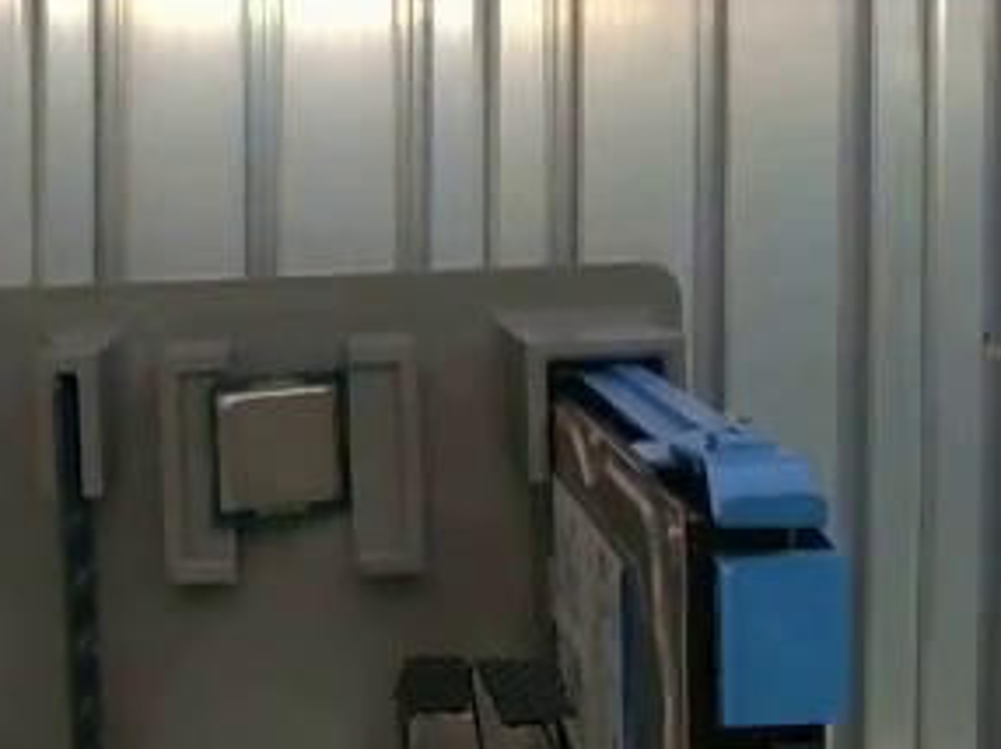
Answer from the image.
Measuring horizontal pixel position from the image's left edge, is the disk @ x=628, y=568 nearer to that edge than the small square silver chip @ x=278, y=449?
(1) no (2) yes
(1) no
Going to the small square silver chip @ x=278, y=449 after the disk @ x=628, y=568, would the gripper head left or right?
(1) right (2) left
(2) left
